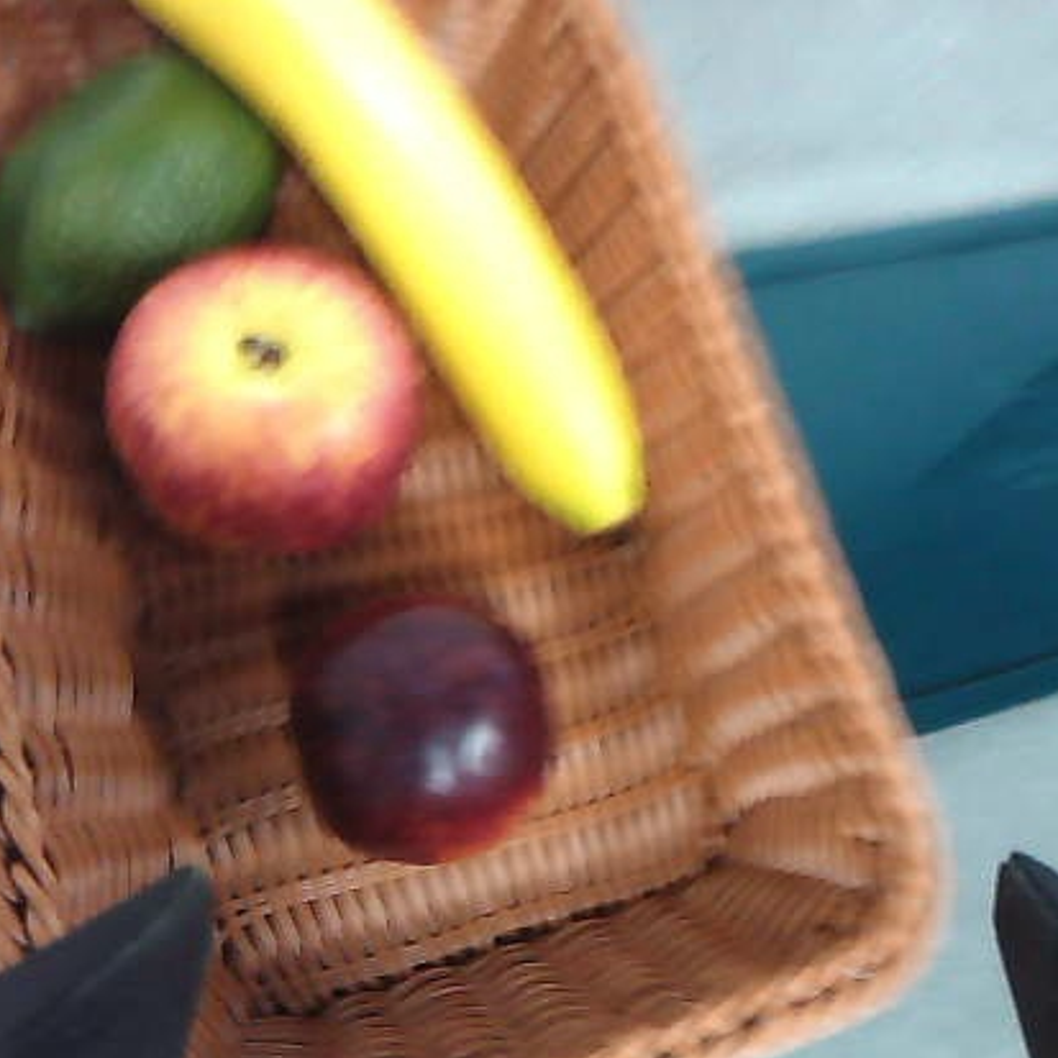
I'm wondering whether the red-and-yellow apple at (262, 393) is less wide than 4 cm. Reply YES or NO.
NO
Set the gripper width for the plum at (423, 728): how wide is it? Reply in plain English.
Close to 5.9 cm.
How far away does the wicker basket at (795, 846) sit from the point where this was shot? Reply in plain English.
I'd say 28.9 cm.
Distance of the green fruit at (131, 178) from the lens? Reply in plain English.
About 27.2 cm from the camera.
